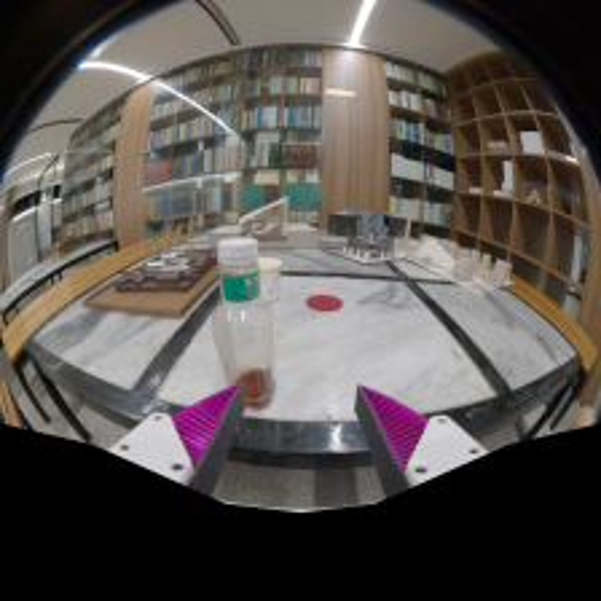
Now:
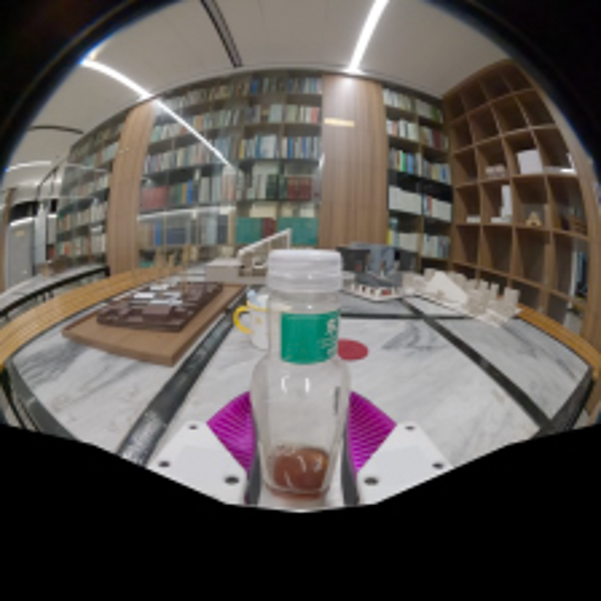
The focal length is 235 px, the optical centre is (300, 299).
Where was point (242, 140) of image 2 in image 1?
[244, 112]
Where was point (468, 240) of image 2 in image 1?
[470, 209]
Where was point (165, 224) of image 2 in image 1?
[170, 195]
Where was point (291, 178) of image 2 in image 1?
[293, 146]
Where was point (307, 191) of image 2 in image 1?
[309, 158]
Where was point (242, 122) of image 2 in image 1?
[243, 95]
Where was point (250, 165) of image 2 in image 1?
[253, 134]
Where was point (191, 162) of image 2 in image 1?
[194, 135]
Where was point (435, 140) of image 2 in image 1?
[438, 111]
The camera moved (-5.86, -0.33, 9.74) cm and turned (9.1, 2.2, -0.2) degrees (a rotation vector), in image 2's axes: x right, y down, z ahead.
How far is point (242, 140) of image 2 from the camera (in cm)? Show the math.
Same point in image 1: (244, 112)
Lens distortion: too large to triangulate
Depth ≈ 212.9 cm
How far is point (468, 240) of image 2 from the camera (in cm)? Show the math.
Same point in image 1: (470, 209)
Lens distortion: too large to triangulate
Depth ≈ 236.6 cm
